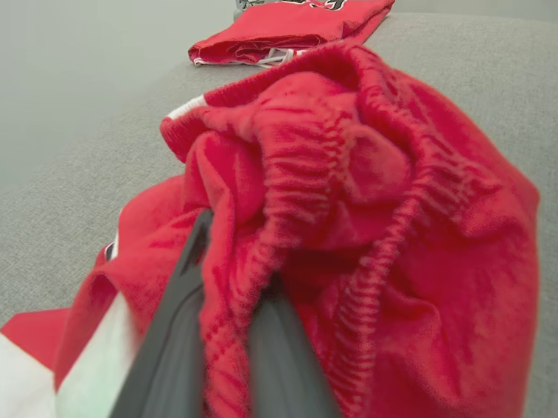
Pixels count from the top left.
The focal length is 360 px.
The distance from the camera to point (544, 362) is 172 millimetres.
The distance from the camera to point (78, 9) is 605 millimetres.
The distance from the camera to point (105, 176) is 276 millimetres.
The distance from the camera to point (99, 71) is 679 millimetres.
The distance from the camera to point (447, 51) is 383 millimetres.
The distance from the camera to point (150, 68) is 799 millimetres.
Straight-line distance, point (150, 68) to point (87, 260): 717 millimetres.
